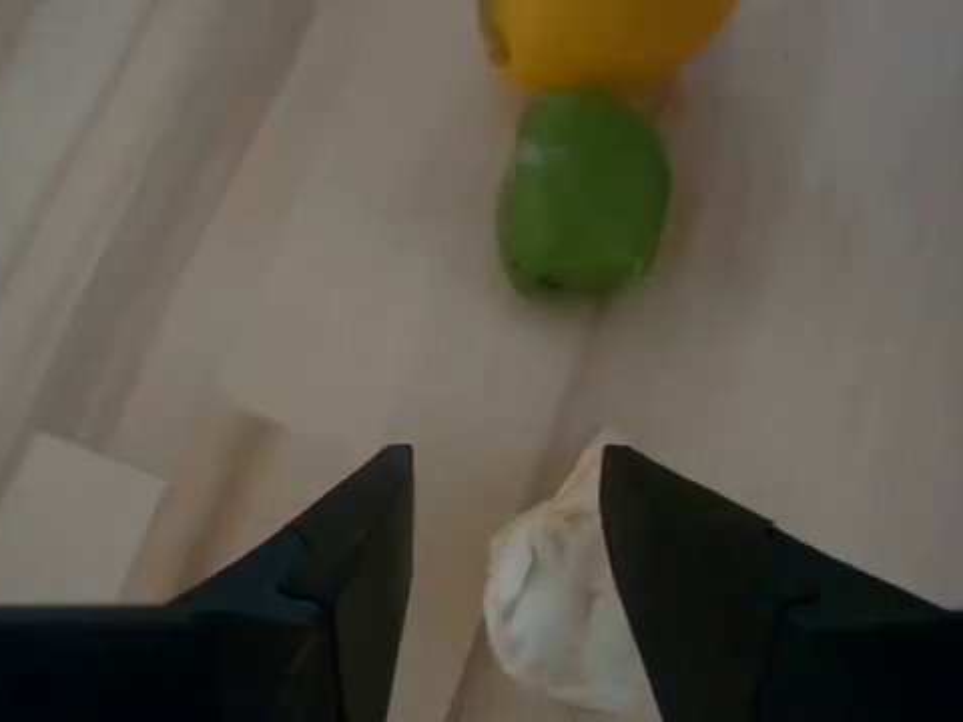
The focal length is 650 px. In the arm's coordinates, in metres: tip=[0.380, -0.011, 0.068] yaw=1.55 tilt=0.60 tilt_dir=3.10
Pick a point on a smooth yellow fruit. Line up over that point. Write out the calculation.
Smooth yellow fruit: at (596, 35)
Spot straight below the gripper: (491, 500)
Offset right in the picture ≈ 0.025 m
Offset up in the picture ≈ 0.109 m
Picture right, in the arm's axes = (cos(yaw), sin(yaw)) = (cos(1.55), sin(1.55)) = (0.021, 1.000)
Picture up, in the arm's axes = (-sin(yaw), cos(yaw)) = (-1.000, 0.021)
Move = offset right × picture right + offset up × picture up = 0.025 × (0.021, 1.000) + 0.109 × (-1.000, 0.021) = (-0.108, 0.027) m
New position = tip + move = (0.380, -0.011) + (-0.108, 0.027) = (0.272, 0.016) m
Length of the move = √((-0.108)² + 0.027²) = 0.111 m
Lined up before moving (within 0.02 m)? 0.111 ≥ 0.02, so no
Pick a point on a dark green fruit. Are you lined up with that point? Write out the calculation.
Dark green fruit: at (586, 191)
Spot straight below the gripper: (491, 500)
Offset right in the picture ≈ 0.022 m
Offset up in the picture ≈ 0.069 m
Picture right, in the arm's axes = (cos(yaw), sin(yaw)) = (cos(1.55), sin(1.55)) = (0.021, 1.000)
Picture up, in the arm's axes = (-sin(yaw), cos(yaw)) = (-1.000, 0.021)
Move = offset right × picture right + offset up × picture up = 0.022 × (0.021, 1.000) + 0.069 × (-1.000, 0.021) = (-0.069, 0.023) m
New position = tip + move = (0.380, -0.011) + (-0.069, 0.023) = (0.311, 0.012) m
Length of the move = √((-0.069)² + 0.023²) = 0.073 m
Lined up (within 0.02 m)? 0.073 ≥ 0.02, so no
